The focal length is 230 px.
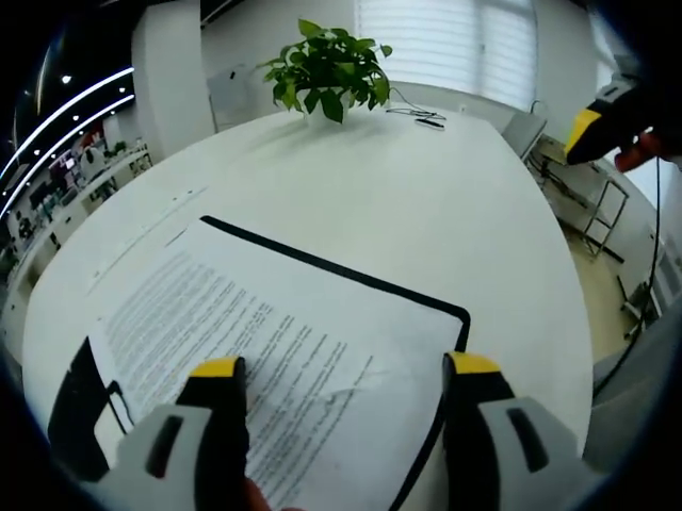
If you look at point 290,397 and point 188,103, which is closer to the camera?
point 290,397

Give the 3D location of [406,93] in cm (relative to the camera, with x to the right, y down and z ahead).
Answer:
(59.2, -153.6, 165.2)

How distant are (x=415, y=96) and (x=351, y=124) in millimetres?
1609

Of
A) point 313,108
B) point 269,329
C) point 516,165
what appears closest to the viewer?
point 269,329

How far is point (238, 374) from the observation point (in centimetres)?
8.5

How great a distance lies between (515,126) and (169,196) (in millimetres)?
1154

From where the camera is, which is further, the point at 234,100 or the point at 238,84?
the point at 234,100

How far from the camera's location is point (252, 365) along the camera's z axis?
4.60 inches

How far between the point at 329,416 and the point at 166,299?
0.166 metres

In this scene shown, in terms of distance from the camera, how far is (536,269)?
6.78 inches

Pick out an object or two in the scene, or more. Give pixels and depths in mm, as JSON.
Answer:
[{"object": "top page", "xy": [289, 341], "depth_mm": 130}]

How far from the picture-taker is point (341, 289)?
0.159m

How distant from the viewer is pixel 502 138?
665 millimetres

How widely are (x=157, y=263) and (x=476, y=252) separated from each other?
33.9 cm

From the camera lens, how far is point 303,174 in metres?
0.331

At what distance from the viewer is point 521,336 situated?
126 millimetres

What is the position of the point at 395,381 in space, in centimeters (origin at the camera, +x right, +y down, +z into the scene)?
(2.9, 7.0, 10.9)

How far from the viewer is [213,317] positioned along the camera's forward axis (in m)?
0.141
